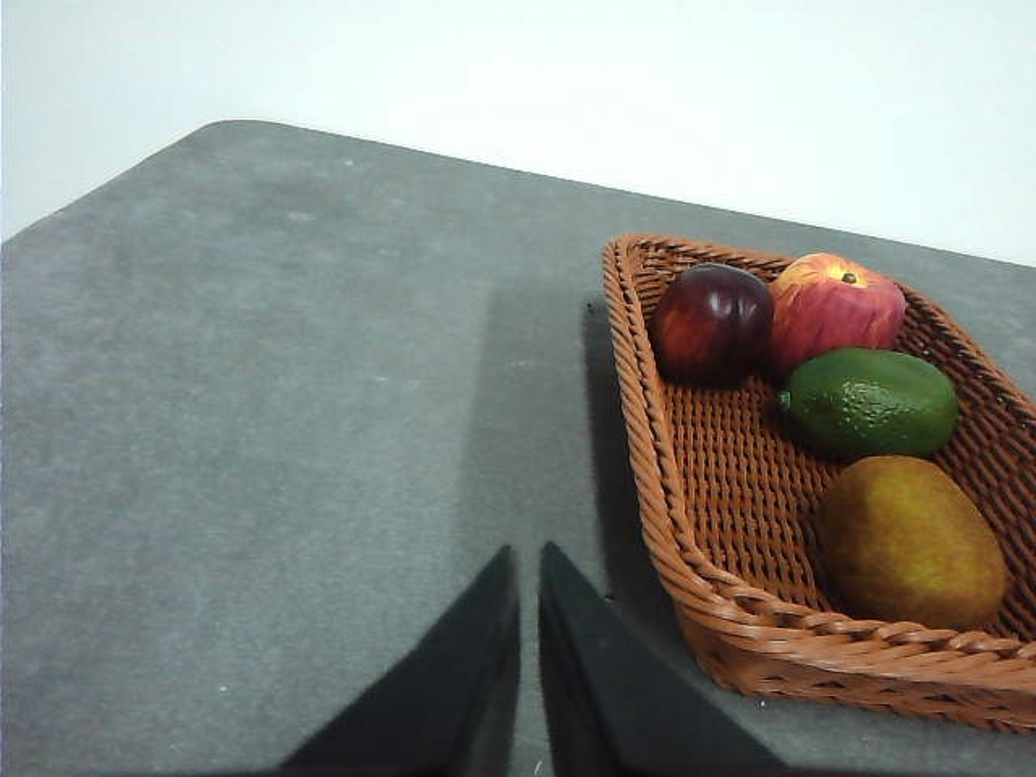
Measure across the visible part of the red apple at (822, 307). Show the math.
Actual size ≈ 6.4 cm
Endpoints: (774, 320), (898, 288)
Size in the image = √((898 − 774)² + (320 − 288)²) = 128 px
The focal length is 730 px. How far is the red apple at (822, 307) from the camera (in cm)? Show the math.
Depth = focal length × actual size / size in the image = 730 × 6.4 / 128 = 36.5 cm
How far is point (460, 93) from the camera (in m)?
0.656
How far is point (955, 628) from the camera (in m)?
0.245
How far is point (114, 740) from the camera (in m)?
0.196
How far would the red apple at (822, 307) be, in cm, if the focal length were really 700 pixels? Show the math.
Depth = focal length × actual size / size in the image = 700 × 6.4 / 128 = 35.0 cm
